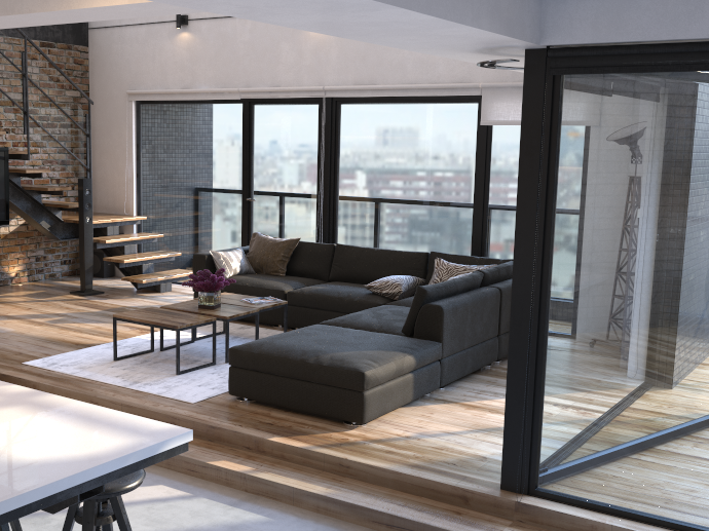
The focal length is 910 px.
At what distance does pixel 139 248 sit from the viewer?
10454 mm

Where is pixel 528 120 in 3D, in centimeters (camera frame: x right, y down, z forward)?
(77, -65, 414)

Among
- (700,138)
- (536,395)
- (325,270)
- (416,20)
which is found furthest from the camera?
(325,270)

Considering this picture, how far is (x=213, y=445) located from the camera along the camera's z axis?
5.15 meters

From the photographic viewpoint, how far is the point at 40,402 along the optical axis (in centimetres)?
313

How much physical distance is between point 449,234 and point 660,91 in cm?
459

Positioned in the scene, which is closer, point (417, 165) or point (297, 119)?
point (417, 165)

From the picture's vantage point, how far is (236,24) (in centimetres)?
934

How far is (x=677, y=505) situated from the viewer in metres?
4.01

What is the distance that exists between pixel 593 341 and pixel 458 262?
12.1 ft

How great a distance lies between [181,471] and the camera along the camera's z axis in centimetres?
497

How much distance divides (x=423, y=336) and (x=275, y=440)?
1.50 metres

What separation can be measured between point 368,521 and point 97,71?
25.1 ft

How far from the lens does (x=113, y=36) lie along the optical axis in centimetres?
1025

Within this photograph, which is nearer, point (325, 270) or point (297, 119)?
point (325, 270)

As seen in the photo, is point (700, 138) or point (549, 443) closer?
point (700, 138)

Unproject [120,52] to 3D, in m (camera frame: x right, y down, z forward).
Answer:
(-2.64, -2.41, 10.22)

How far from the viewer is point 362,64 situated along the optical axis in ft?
28.3

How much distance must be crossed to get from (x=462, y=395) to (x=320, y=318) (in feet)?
6.54

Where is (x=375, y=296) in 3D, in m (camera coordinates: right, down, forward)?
(0.17, 0.26, 7.54)

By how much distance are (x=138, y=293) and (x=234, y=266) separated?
1691 millimetres

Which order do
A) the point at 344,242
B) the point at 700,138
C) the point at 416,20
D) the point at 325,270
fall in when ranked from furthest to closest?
the point at 344,242, the point at 325,270, the point at 700,138, the point at 416,20

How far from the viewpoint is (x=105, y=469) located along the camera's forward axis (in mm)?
2574
